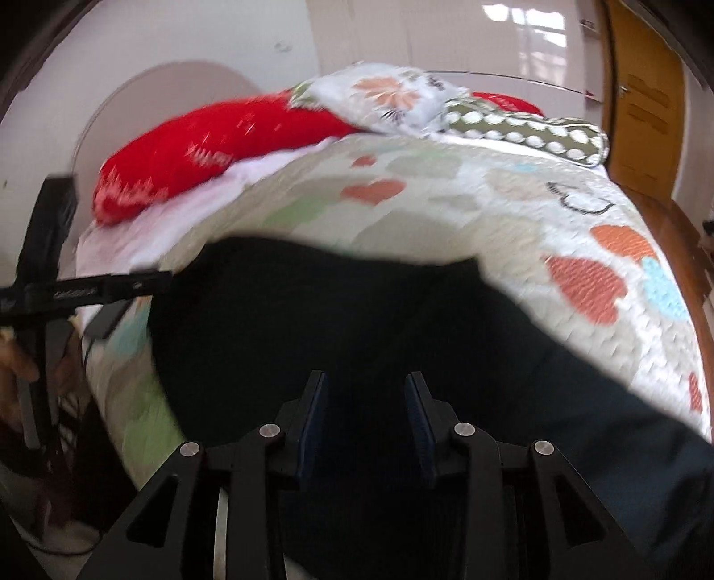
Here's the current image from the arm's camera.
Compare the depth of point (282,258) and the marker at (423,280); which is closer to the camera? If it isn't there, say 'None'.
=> None
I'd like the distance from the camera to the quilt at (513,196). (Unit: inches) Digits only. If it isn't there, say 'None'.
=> 12.1
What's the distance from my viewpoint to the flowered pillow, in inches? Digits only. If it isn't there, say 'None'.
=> 22.0
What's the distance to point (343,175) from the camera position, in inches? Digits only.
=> 17.0
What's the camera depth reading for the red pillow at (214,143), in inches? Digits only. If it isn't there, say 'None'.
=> 22.7
